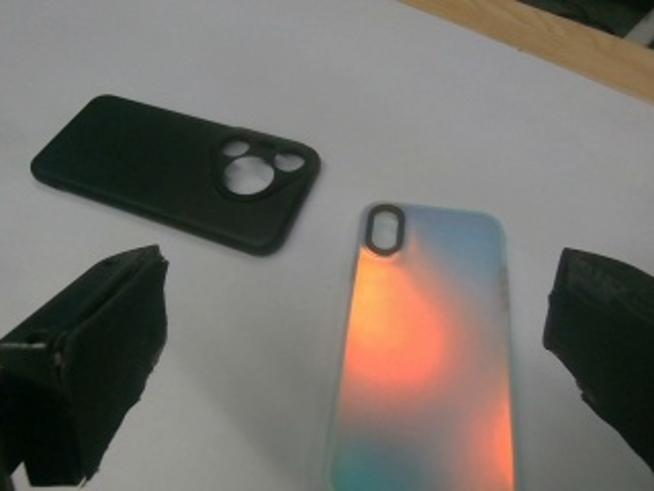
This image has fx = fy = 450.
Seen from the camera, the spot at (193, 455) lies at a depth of 18.1 centimetres.
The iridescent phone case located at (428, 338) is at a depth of 20.8 centimetres.
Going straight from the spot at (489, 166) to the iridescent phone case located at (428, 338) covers 11.8 centimetres.
